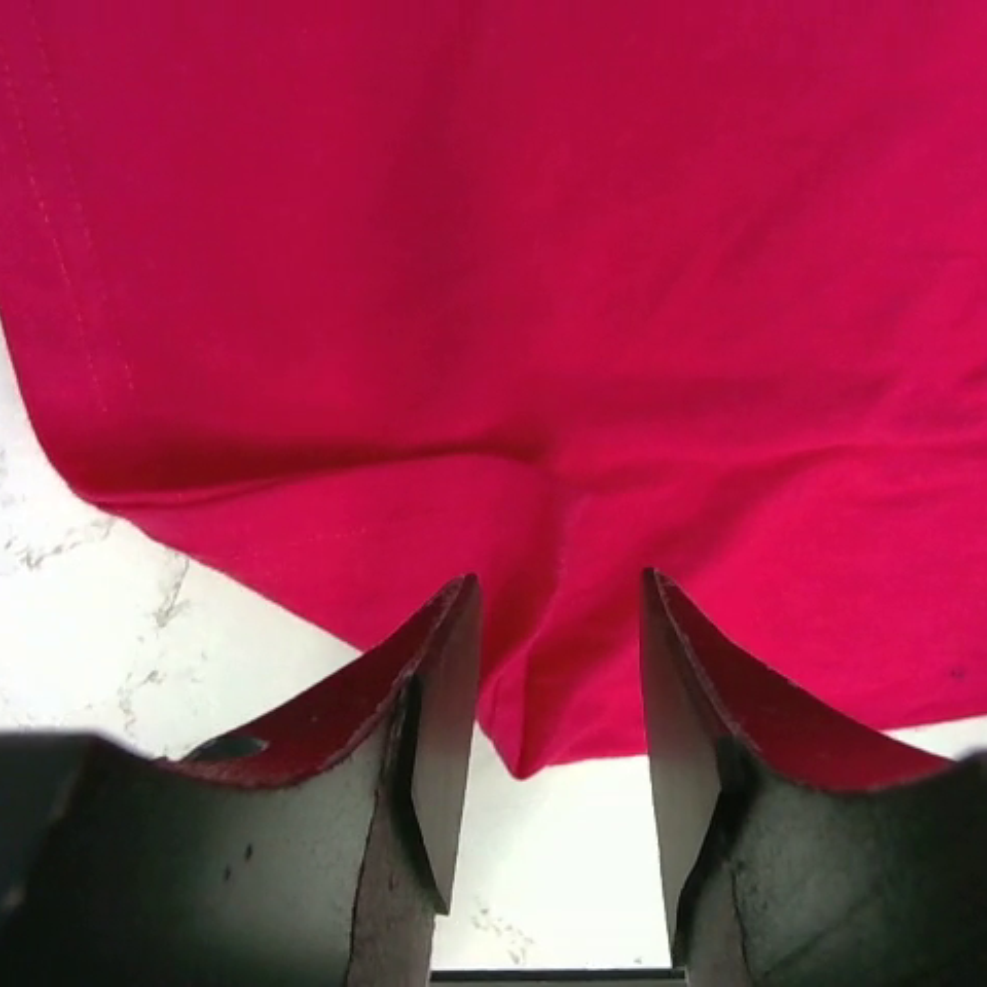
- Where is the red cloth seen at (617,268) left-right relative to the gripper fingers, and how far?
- 1.4 centimetres to the right
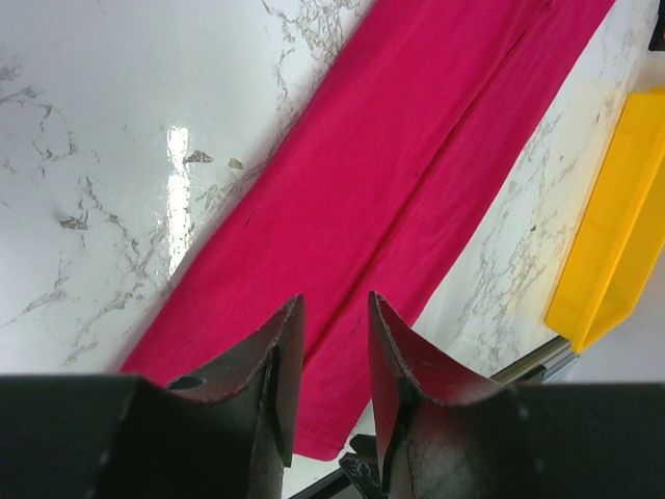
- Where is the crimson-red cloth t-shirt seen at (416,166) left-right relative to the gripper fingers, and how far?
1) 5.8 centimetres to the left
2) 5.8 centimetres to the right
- 2
